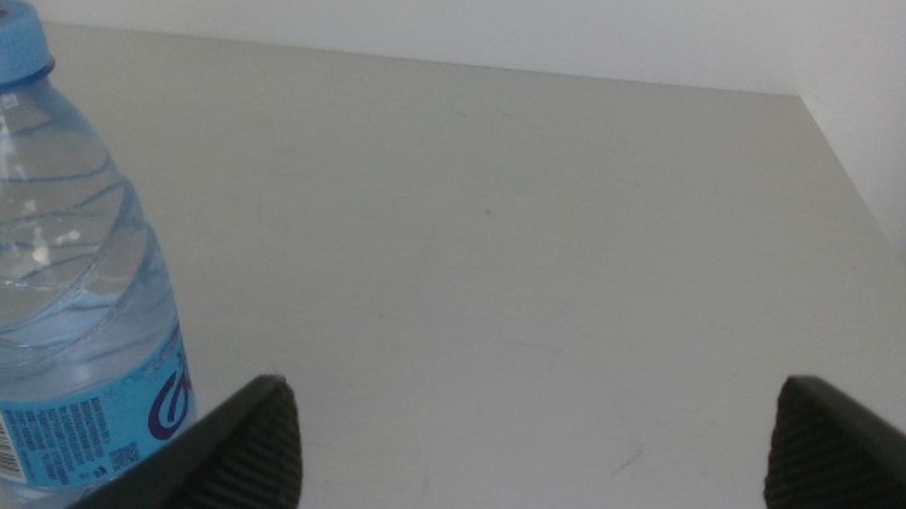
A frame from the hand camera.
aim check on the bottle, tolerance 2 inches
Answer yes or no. no
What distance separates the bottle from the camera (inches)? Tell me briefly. Its depth is about 8.5 inches.
